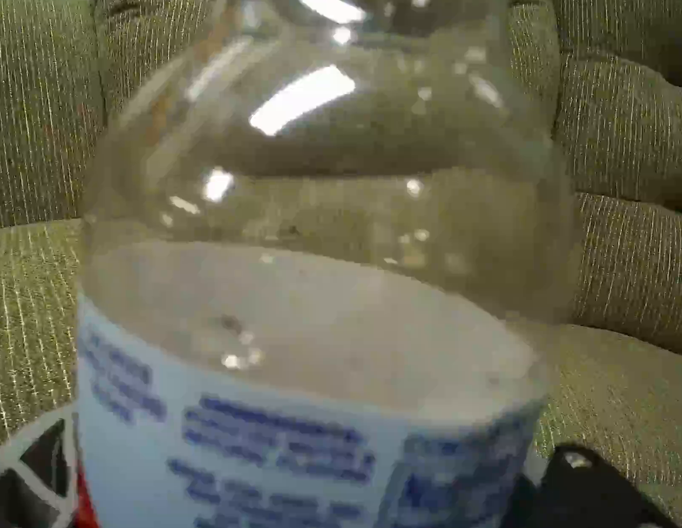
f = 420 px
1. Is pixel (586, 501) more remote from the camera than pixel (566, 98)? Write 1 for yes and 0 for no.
0
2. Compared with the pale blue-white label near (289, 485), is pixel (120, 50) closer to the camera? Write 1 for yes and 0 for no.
0
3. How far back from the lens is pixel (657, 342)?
about 23.5 inches
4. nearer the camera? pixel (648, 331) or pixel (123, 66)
pixel (123, 66)
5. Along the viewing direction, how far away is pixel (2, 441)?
about 5.7 inches
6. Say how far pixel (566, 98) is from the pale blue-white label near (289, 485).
about 29.3 inches
